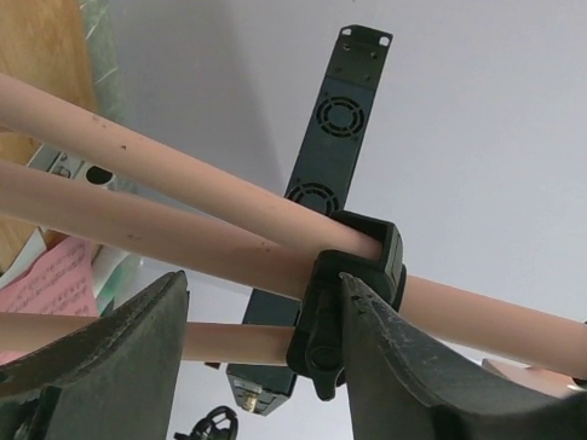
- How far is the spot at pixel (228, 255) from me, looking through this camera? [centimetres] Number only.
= 17.4
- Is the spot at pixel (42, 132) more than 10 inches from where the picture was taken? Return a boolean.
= False
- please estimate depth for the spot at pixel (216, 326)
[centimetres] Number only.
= 17.8
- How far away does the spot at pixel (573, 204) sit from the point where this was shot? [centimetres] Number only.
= 68.1
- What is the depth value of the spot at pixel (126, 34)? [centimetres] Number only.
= 63.9
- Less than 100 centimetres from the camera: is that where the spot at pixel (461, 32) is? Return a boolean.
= True
